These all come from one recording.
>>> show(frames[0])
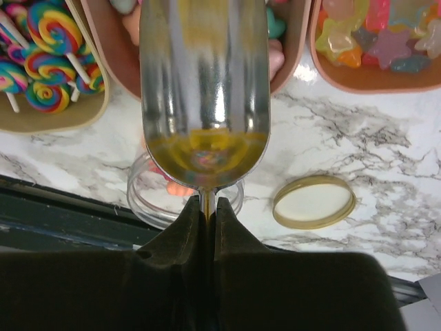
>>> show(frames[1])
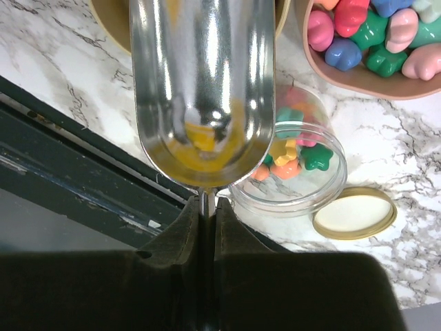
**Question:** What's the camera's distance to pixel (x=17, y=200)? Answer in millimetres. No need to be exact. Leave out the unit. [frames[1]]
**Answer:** 336

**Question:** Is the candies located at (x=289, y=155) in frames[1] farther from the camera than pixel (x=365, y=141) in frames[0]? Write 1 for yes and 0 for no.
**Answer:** 0

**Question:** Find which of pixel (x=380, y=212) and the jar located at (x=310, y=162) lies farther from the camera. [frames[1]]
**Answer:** pixel (x=380, y=212)

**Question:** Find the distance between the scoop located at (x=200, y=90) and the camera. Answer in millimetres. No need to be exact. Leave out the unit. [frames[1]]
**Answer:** 116

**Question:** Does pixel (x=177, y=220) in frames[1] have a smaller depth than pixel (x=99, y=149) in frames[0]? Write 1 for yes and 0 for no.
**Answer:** 1

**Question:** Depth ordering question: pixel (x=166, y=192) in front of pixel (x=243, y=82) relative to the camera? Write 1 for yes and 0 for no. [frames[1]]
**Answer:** 0

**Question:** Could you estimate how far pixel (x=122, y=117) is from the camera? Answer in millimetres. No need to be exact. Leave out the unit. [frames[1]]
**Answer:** 239

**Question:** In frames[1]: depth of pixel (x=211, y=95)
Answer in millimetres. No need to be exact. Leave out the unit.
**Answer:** 117

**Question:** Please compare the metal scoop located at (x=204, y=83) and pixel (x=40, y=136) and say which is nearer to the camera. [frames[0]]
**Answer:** metal scoop located at (x=204, y=83)

